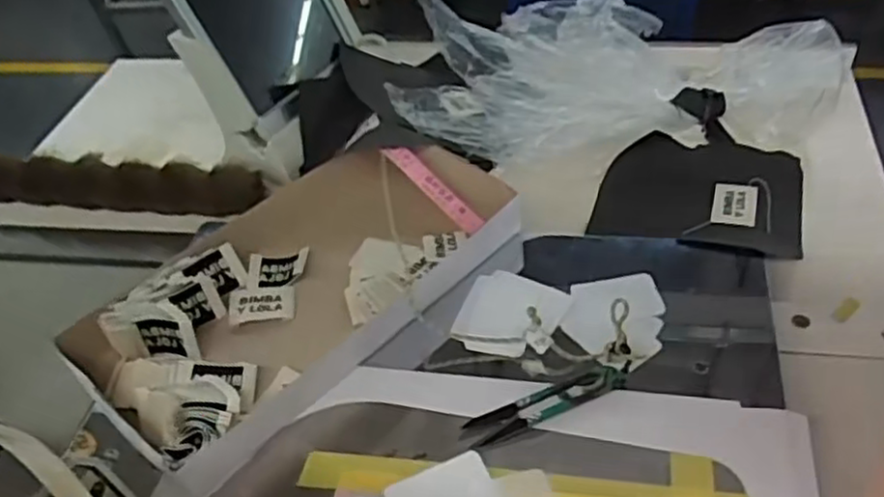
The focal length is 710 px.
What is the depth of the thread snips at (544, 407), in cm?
45.6
